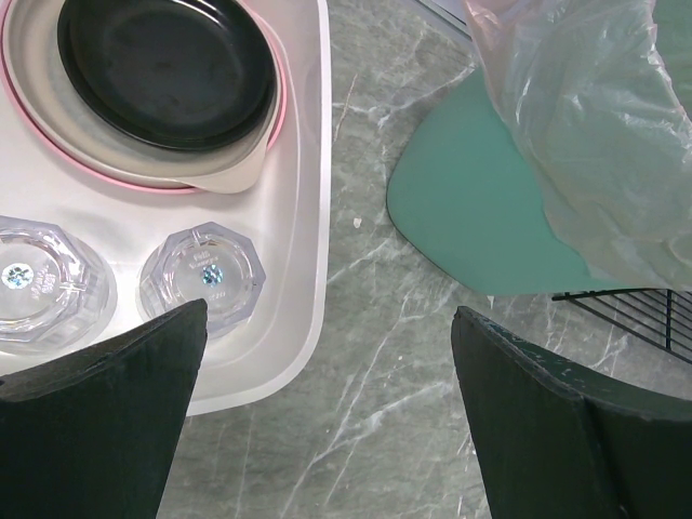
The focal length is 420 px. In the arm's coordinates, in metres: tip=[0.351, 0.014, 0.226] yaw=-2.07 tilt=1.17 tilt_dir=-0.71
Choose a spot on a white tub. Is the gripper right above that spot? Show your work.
White tub: at (282, 213)
Where the gripper would land: (222, 339)
Gap right in the image ≈ 0.036 m
Gap up in the image ≈ 0.103 m
Image right, in the arm's axes = (cos(yaw), sin(yaw)) = (cos(-2.07), sin(-2.07)) = (-0.479, -0.878)
Image up, in the arm's axes = (-sin(yaw), cos(yaw)) = (0.878, -0.479)
Move = gap right · image right + gap up · image up = 0.036 · (-0.479, -0.878) + 0.103 · (0.878, -0.479) = (0.073, -0.081) m
Goal = tip + move = (0.351, 0.014) + (0.073, -0.081) = (0.424, -0.067) m
Length of the move = √(0.073² + (-0.081)²) = 0.109 m
Lined up (within 0.02 m)? 0.109 ≥ 0.02, so no
